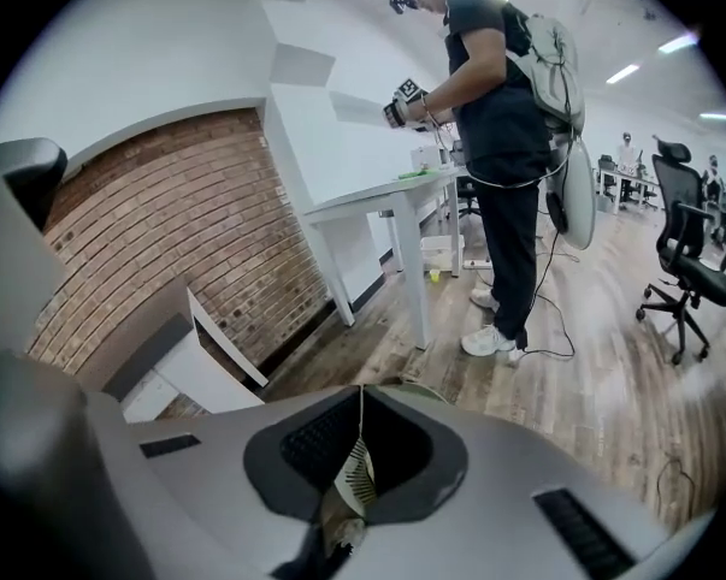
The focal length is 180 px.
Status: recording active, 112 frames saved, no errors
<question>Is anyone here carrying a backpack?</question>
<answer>Yes, the person standing by the table has one on.</answer>
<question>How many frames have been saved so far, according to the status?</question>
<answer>The status says 112 frames have been saved.</answer>
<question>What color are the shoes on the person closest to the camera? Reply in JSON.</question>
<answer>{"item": "shoes", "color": "white"}</answer>
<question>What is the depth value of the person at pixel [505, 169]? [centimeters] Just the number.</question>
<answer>35.9</answer>
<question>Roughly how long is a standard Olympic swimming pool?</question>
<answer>50 metres</answer>
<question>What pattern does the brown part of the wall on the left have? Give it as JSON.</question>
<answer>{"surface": "wall", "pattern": "brick"}</answer>
